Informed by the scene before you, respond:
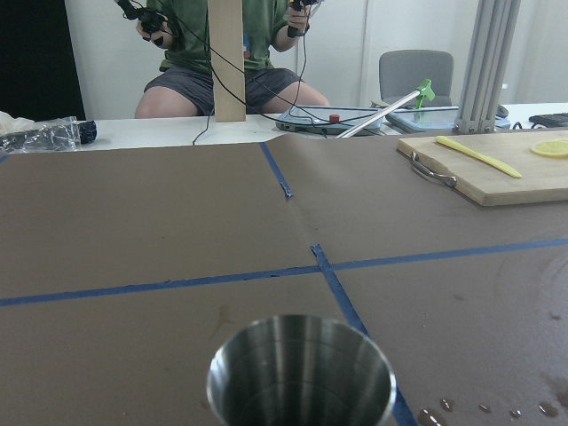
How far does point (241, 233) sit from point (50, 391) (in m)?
0.21

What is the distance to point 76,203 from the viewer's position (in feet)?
1.58

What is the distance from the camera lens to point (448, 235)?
0.41m

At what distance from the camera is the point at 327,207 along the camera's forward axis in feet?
1.55

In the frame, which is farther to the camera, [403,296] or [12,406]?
[403,296]

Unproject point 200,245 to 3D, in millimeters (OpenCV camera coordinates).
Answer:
(-81, 29, 394)

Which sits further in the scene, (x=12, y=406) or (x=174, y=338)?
(x=174, y=338)

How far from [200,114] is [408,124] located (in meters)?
0.75

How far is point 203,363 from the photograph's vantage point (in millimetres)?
261

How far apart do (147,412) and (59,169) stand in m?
0.47

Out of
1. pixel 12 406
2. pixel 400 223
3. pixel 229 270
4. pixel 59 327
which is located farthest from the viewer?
pixel 400 223

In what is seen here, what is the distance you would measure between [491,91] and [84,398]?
0.76 metres

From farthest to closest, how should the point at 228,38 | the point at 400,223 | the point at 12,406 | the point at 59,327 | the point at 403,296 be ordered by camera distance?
the point at 228,38, the point at 400,223, the point at 403,296, the point at 59,327, the point at 12,406

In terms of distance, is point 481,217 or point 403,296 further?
point 481,217

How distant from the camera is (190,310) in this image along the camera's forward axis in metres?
0.31

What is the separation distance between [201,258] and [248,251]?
0.145 ft

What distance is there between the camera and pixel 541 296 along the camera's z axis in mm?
323

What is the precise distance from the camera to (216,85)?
123.2 centimetres

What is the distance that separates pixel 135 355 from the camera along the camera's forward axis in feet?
0.88

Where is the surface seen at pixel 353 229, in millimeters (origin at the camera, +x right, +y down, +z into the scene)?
(71, 14, 425)

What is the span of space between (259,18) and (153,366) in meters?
1.48

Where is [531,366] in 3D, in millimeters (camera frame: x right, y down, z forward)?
(155, 95, 258)

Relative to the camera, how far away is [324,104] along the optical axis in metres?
1.52
